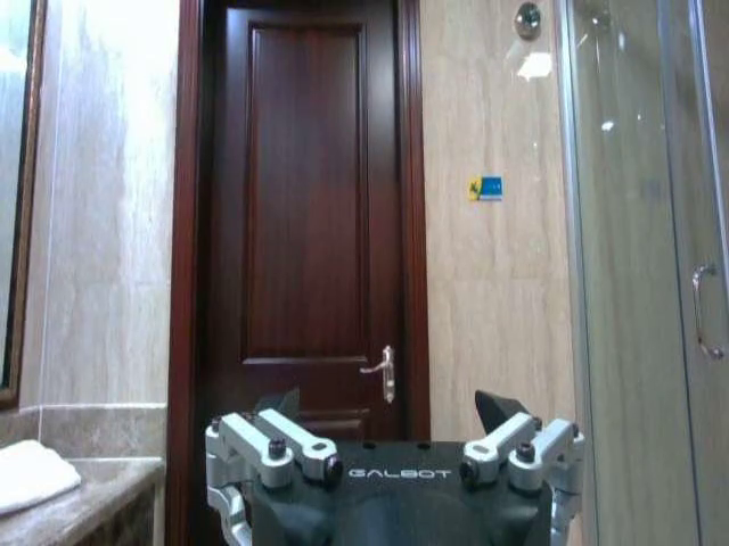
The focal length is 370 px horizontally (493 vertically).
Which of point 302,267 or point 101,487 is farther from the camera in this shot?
point 302,267

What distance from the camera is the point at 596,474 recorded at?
43.03 inches

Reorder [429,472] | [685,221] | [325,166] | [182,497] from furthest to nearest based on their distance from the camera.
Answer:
[325,166] > [182,497] > [685,221] > [429,472]

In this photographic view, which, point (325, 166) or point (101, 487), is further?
point (325, 166)

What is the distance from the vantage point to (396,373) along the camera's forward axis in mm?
1244

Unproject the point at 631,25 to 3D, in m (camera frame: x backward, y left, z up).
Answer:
(-1.046, -0.742, 0.533)

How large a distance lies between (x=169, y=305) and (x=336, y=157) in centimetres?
65.4

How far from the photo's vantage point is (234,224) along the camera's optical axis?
127.3 cm

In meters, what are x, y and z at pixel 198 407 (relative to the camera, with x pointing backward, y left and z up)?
(-1.153, 0.525, -0.303)

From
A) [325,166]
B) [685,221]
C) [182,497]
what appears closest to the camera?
[685,221]

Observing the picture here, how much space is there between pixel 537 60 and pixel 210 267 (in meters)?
1.252

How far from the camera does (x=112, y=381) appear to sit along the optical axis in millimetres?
1111

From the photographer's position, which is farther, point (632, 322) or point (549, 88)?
point (549, 88)

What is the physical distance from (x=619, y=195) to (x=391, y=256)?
69.2 cm

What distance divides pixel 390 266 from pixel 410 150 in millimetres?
299

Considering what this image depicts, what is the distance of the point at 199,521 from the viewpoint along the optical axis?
113.7 cm

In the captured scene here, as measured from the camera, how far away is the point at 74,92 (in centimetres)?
118.4

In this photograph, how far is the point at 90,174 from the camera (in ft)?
3.830

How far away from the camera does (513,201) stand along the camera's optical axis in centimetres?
124.8

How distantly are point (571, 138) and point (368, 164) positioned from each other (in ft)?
2.272

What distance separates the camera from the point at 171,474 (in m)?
1.073

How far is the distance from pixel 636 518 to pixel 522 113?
3.161ft

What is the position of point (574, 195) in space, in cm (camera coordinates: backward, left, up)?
(-123.4, -68.6, 20.6)
